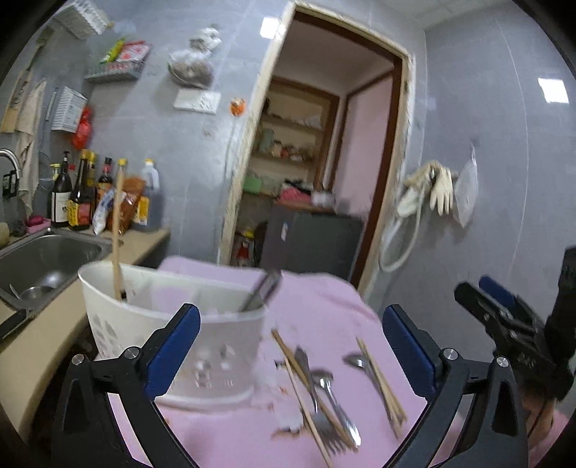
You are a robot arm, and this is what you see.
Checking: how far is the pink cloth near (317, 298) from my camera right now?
488 millimeters

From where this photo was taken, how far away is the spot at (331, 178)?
2044 millimeters

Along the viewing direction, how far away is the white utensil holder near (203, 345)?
152 millimeters

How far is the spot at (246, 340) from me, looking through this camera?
171 millimeters

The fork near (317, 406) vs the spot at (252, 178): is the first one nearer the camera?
yes

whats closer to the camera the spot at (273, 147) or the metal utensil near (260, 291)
the metal utensil near (260, 291)

